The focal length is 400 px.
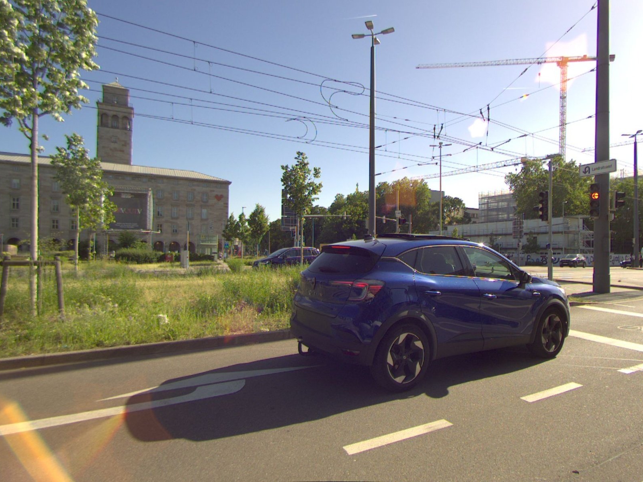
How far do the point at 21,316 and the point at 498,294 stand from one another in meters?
6.89

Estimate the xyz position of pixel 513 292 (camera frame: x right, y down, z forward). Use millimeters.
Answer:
(2468, 635, 4970)

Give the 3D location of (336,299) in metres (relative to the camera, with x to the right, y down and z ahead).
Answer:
(0.16, 0.58, 4.07)

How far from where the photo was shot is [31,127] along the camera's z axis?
6.32 metres

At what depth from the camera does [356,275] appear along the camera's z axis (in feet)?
13.3

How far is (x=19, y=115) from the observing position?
243 inches

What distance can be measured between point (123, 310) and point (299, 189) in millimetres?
13879

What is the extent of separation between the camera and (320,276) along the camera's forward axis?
4.31 meters

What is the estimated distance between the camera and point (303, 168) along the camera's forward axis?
20.8 metres

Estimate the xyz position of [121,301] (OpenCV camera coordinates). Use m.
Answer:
(-3.48, 1.02, 7.05)

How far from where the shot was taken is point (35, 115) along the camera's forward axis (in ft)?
21.2

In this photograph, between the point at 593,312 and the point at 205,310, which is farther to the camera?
the point at 593,312

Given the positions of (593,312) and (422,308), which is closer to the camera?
(422,308)

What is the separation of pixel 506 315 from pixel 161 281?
10.5 m

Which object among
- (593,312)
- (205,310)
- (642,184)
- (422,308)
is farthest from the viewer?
(642,184)

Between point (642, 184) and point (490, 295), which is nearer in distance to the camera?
point (490, 295)

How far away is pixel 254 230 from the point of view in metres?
43.6

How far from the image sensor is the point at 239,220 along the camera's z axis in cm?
5056

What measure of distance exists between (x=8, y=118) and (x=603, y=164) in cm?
1551

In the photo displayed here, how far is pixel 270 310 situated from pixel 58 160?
12.8 meters

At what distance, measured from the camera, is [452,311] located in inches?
174

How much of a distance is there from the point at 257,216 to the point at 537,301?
3916 cm

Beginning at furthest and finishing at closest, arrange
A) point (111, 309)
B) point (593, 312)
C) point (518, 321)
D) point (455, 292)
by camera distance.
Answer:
point (593, 312) > point (111, 309) > point (518, 321) > point (455, 292)
